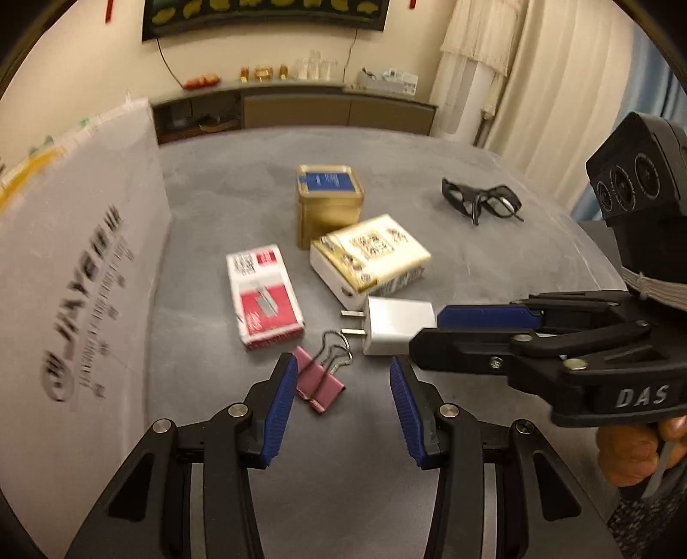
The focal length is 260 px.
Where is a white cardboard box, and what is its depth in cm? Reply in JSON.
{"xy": [265, 305], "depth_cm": 14.6}
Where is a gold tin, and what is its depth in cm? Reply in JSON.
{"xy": [330, 191], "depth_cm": 17.3}
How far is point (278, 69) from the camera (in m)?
1.13
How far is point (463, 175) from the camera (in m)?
0.37
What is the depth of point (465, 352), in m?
0.09
